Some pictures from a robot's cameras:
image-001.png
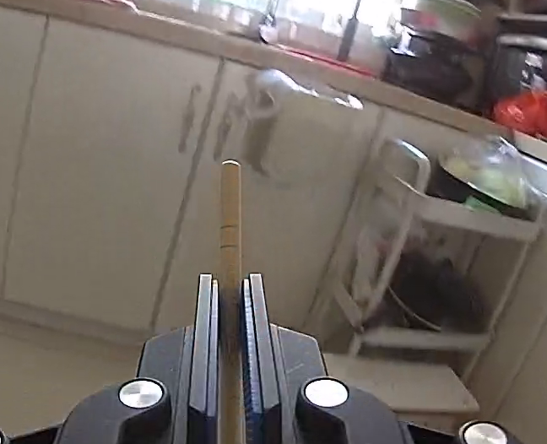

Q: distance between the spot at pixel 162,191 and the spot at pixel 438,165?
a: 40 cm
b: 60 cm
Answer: b
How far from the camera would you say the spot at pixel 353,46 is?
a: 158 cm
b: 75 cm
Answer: a
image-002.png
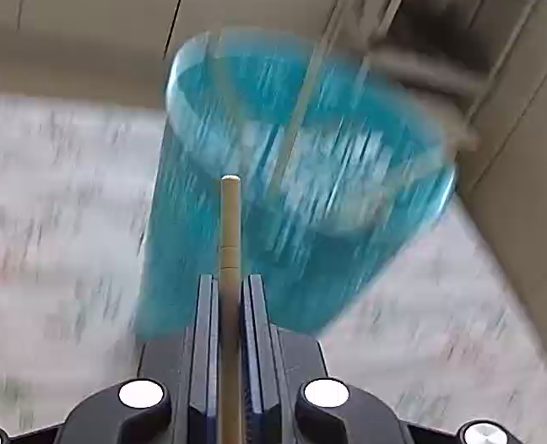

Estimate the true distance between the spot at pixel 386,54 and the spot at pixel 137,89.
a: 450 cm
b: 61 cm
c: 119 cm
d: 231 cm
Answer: b
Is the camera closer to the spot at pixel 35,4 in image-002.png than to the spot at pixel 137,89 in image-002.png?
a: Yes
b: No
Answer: a
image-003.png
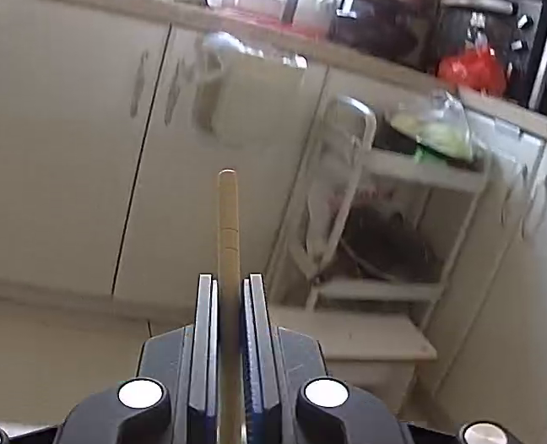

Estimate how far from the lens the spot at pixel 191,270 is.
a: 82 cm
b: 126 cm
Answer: b
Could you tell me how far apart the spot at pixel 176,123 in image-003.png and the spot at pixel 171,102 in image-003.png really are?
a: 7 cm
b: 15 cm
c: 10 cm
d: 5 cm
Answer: d
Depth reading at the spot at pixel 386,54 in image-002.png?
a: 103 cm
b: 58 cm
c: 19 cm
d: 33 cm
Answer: a
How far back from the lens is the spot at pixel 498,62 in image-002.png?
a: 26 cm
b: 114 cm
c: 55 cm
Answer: b
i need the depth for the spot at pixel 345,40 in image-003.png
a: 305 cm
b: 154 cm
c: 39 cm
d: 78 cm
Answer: b
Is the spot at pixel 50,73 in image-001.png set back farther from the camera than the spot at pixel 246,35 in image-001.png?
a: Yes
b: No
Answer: b
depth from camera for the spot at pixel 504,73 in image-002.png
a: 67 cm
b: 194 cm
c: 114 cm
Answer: c
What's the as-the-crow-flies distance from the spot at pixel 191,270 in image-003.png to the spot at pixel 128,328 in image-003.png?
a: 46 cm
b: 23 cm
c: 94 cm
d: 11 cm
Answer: b
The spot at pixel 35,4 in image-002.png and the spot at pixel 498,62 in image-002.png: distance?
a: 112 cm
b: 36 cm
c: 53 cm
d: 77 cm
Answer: a
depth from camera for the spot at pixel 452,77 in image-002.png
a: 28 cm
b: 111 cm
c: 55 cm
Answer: b
